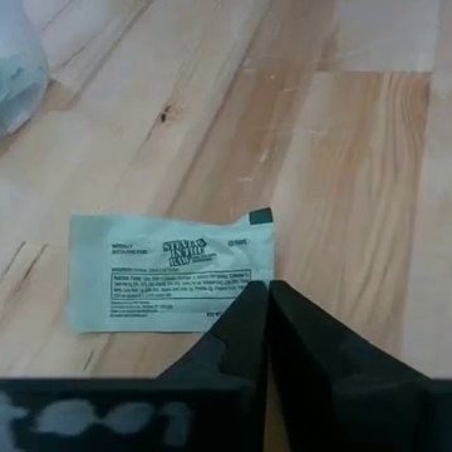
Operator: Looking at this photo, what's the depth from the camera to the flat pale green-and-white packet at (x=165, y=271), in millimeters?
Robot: 120 mm or so.
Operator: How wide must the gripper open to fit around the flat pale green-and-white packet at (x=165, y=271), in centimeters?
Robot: About 3.4 cm, judging by the image.
